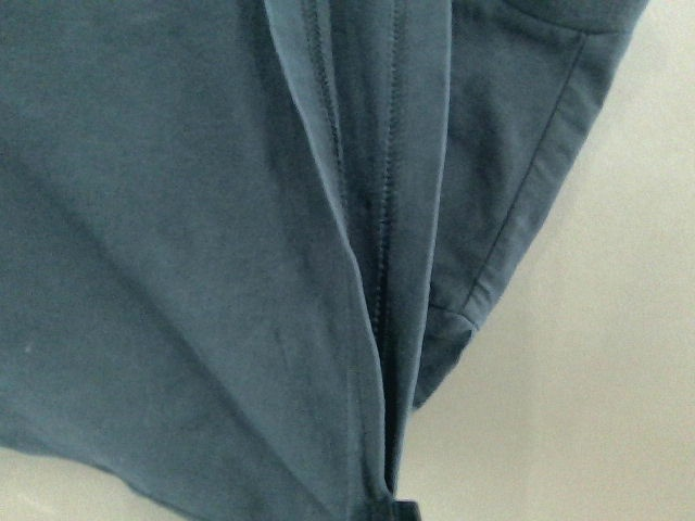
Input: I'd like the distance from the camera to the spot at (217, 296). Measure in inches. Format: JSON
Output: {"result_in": 8}
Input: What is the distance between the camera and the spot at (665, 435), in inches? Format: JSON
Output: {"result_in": 8}
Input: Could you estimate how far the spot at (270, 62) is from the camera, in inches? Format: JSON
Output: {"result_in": 8}
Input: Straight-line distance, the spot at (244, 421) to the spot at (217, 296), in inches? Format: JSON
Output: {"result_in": 2}
